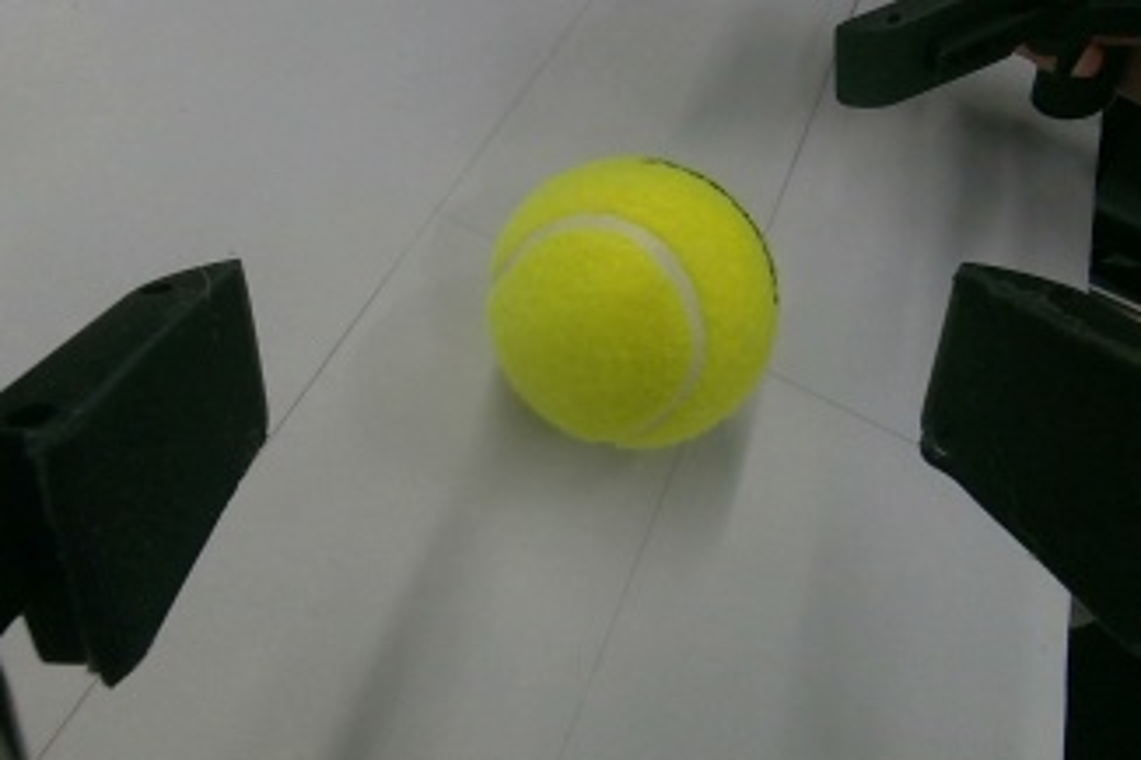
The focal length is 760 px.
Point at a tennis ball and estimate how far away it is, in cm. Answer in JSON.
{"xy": [635, 278], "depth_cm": 14.8}
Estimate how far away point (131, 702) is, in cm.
15.1
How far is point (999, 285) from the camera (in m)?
0.085
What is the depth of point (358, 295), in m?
0.207
